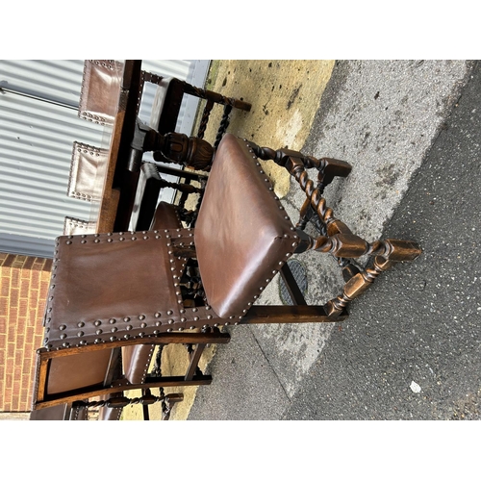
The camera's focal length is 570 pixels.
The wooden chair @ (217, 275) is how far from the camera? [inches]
Somewhere near 60.5 inches.
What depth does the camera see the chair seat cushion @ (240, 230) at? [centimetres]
Looks like 141.8 centimetres.
